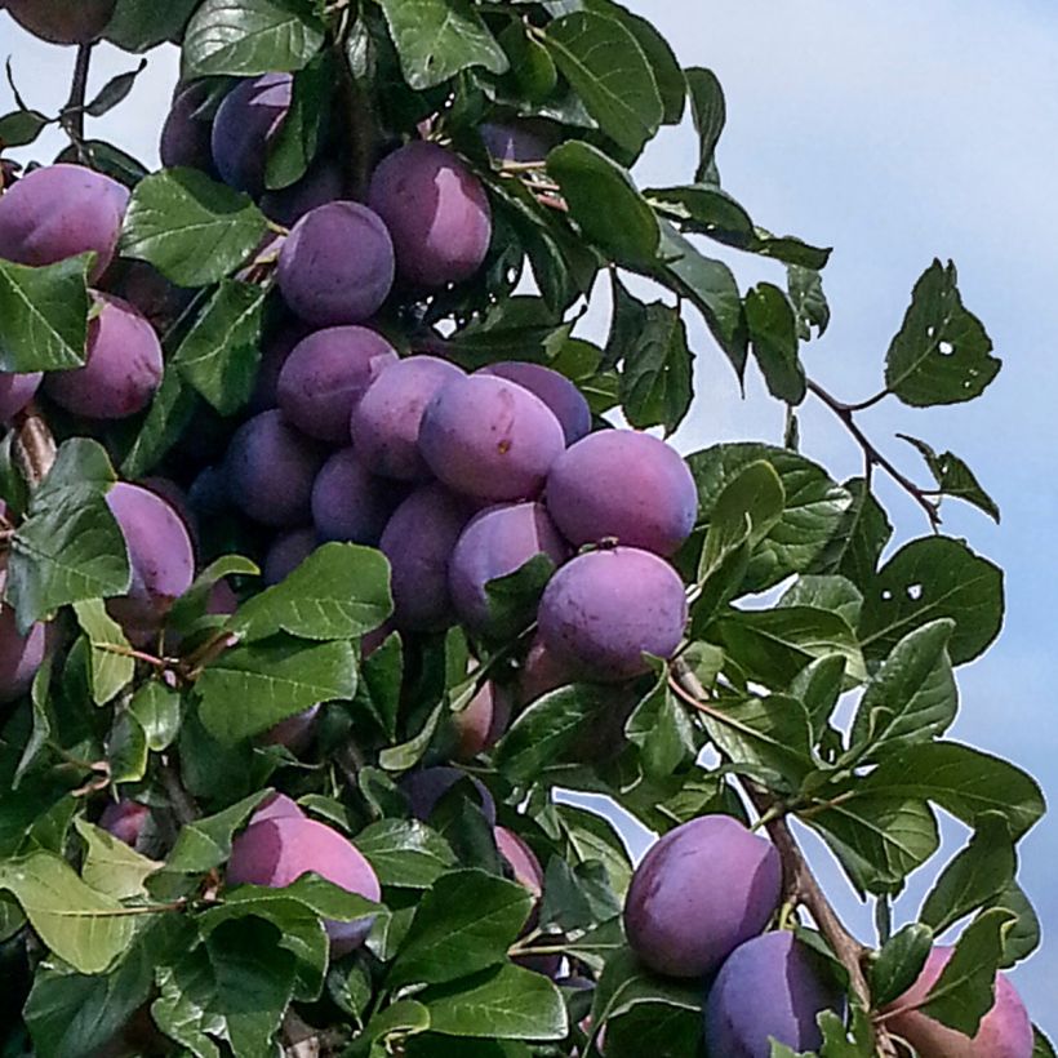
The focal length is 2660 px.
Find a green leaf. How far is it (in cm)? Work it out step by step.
Pixel: (323, 596)
Edges: (230, 626), (389, 576)
Apparent size = √((389 − 230)² + (626 − 576)²) = 167 px
Physical size ≈ 4.7 cm
Distance from the camera = focal length × physical size ÷ apparent size = 2660 × 4.7 ÷ 167 = 74.9 cm
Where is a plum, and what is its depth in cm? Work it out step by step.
Pixel: (701, 896)
Edges: (641, 959), (756, 836)
Apparent size = √((756 − 641)² + (959 − 836)²) = 168 px
Physical size ≈ 4.7 cm
Distance from the camera = focal length × physical size ÷ apparent size = 2660 × 4.7 ÷ 168 = 74.4 cm
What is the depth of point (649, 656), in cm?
74.1
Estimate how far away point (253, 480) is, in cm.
83.4
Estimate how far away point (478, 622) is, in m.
0.782
